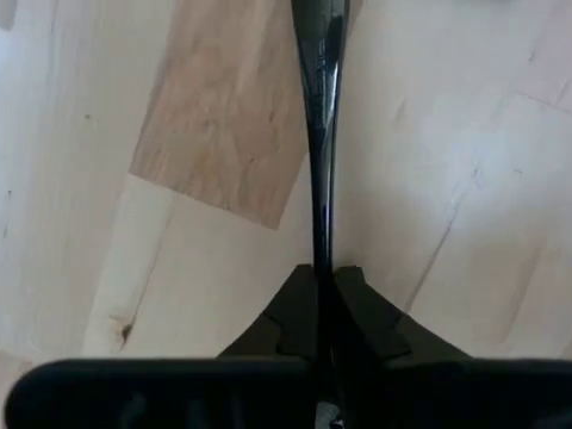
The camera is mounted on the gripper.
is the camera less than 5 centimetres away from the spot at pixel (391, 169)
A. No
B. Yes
A
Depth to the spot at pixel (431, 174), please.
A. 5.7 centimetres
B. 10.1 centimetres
B
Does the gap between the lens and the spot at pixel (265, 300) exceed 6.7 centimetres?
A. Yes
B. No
A
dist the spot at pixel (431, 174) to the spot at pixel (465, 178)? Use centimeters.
0.8 centimetres
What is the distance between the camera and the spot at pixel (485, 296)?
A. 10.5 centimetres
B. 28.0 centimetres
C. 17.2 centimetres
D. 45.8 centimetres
A
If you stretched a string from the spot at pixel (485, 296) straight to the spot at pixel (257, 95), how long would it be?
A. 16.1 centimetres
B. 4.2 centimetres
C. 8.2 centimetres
C
